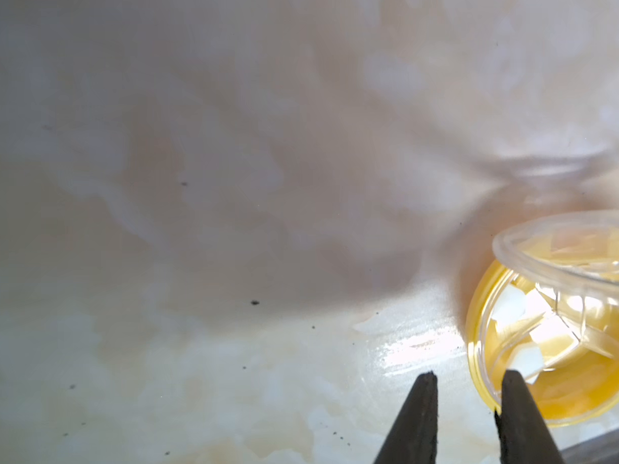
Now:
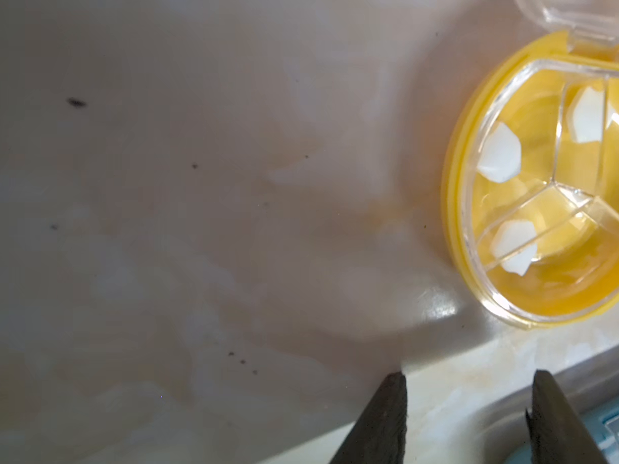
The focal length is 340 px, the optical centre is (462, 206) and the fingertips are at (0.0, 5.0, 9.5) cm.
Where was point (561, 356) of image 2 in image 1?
[574, 433]
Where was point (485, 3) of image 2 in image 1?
[496, 196]
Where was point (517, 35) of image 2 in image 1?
[521, 210]
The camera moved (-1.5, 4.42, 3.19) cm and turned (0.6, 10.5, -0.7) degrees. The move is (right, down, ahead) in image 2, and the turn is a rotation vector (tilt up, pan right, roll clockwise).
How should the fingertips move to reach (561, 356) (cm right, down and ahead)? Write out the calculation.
Same point in image 1: (574, 433)
Lens distortion: small, but non-square pixels can throw off triangulation
Depth by eye: about 12.0 cm
Right of the camera: about 3.5 cm
Down from the camera: about 5.0 cm
From the fingertips = (right, down, depth) - fingertips = (3.5, 5.0, 12.0) - (0.0, 5.0, 9.5) = (3.5, 0.0, 2.5) cm
Would the fingertips close on that exact spot? no
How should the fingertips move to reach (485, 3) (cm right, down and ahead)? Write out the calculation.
Same point in image 1: (496, 196)
Lens distortion: small
Corrected for the turn = (496, 196) rotated by (-0.6, -10.5, 0.7) degrees = (434, 200)
Parallax in y = 200 - 3 = 197 px
Pixels from centre = 200 - 206 = -6 px
Depth = (focal length * move down - pixels from centre * move ahead) / parallax = (340 * 4.42 - (-6) * 3.19) / 197 = (1502.8 - (-19.14)) / 197 = 1521.94 / 197 = 7.7 cm
Right of the camera: about 0.5 cm
Down from the camera: about -4.3 cm
From the fingertips = (right, down, depth) - fingertips = (0.5, -4.3, 7.7) - (0.0, 5.0, 9.5) = (0.5, -9.3, -1.8) cm
Would the fingertips close on that exact spot? no
